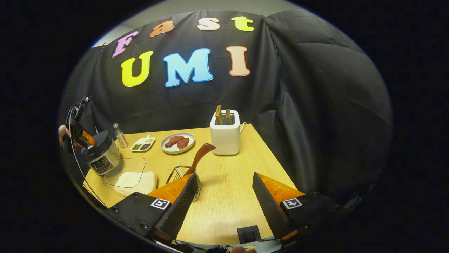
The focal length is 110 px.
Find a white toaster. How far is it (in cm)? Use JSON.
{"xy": [225, 133], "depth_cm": 45.8}
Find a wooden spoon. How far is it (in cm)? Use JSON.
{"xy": [206, 148], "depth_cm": 29.5}
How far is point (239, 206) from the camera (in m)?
0.264
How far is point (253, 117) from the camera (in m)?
1.016
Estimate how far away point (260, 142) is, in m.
0.595
